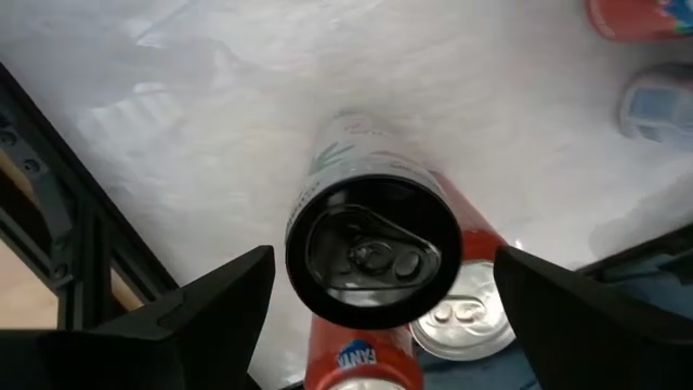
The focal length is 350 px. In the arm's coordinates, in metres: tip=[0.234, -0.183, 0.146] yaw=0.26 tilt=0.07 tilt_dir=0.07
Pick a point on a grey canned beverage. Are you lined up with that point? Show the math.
Grey canned beverage: at (374, 238)
Where the gripper would land: (382, 259)
Error right in the image: about -0.002 m
Error up in the image: about 0.008 m
Image right, in the arm's axes = (cos(yaw), sin(yaw)) = (cos(0.26), sin(0.26)) = (0.966, 0.257)
Image up, in the arm's axes = (-sin(yaw), cos(yaw)) = (-0.257, 0.966)
Move = error right * image right + error up * image up = -0.002 * (0.966, 0.257) + 0.008 * (-0.257, 0.966) = (-0.004, 0.007) m
Target = tip + move = (0.234, -0.183) + (-0.004, 0.007) = (0.230, -0.176) m
Distance to move = sqrt((-0.004)^2 + 0.007^2) = 0.008 m
Lined up (within 0.02 m)? 0.008 < 0.02, so yes
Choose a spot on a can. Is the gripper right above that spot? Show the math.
Can: at (360, 359)
Where the gripper would land: (382, 259)
Error right in the image: about -0.002 m
Error up in the image: about -0.082 m
Image right, in the arm's axes = (cos(yaw), sin(yaw)) = (cos(0.26), sin(0.26)) = (0.966, 0.257)
Image up, in the arm's axes = (-sin(yaw), cos(yaw)) = (-0.257, 0.966)
Move = error right * image right + error up * image up = -0.002 * (0.966, 0.257) + (-0.082) * (-0.257, 0.966) = (0.019, -0.080) m
Target = tip + move = (0.234, -0.183) + (0.019, -0.080) = (0.253, -0.263) m
Distance to move = sqrt(0.019^2 + (-0.080)^2) = 0.082 m
Lined up (within 0.02 m)? 0.082 >= 0.02, so no
